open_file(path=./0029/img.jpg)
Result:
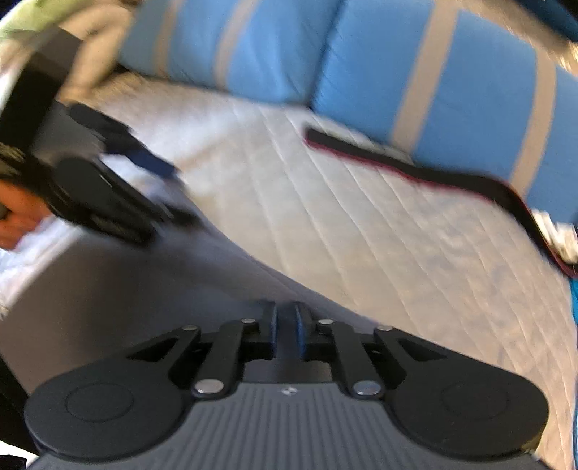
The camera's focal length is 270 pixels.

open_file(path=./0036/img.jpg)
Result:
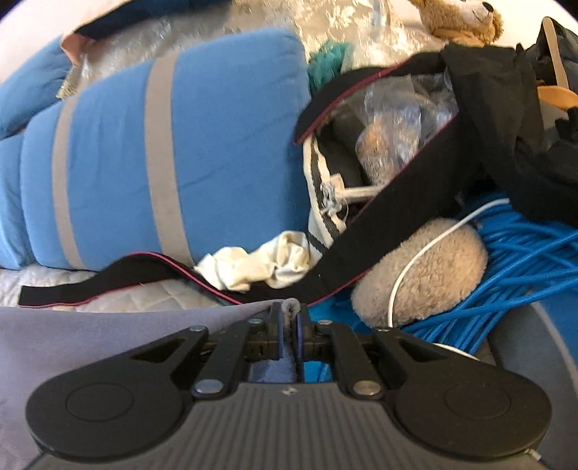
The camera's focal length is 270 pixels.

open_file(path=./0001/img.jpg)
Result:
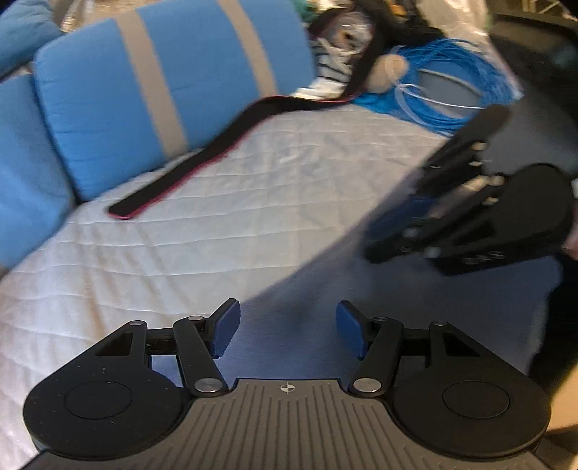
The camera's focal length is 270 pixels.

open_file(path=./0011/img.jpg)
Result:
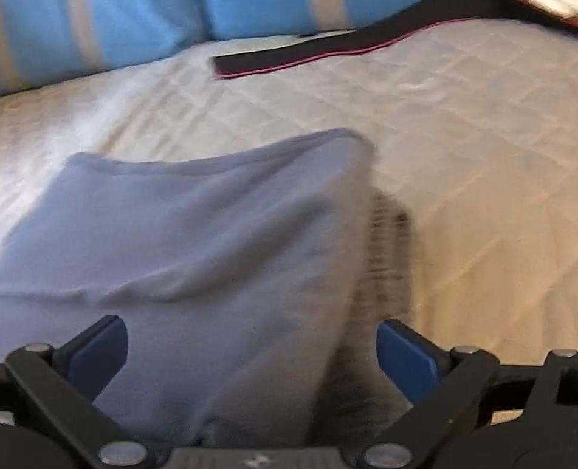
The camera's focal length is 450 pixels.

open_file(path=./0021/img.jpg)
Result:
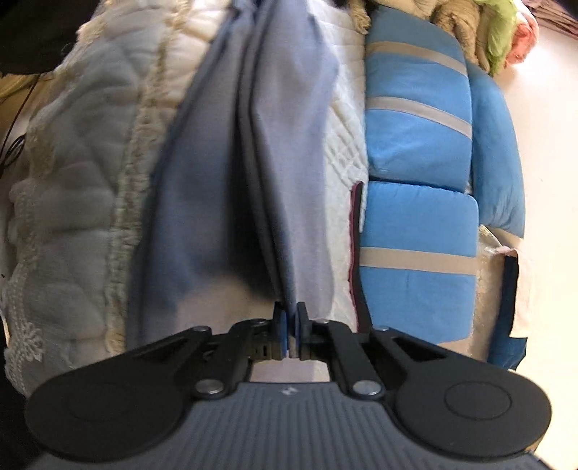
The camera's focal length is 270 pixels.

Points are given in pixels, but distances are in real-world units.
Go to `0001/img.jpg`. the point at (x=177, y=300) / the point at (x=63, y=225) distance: 0.284 meters.
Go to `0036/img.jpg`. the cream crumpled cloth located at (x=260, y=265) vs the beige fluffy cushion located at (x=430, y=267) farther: The cream crumpled cloth.
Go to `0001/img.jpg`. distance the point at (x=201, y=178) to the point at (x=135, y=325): 0.322 meters.
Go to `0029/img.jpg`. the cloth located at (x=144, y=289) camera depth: 0.160 meters.
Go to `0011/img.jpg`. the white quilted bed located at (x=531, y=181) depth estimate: 0.282 meters.
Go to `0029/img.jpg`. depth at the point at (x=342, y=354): 0.070 meters.
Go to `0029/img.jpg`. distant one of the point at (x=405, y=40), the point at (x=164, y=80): The point at (x=164, y=80).
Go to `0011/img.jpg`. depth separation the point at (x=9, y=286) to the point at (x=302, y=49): 0.263 meters.
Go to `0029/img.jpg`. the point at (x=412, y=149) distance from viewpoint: 0.401 meters.
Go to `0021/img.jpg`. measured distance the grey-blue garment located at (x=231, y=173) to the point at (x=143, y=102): 0.067 meters.
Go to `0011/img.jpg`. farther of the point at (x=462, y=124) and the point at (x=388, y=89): The point at (x=388, y=89).
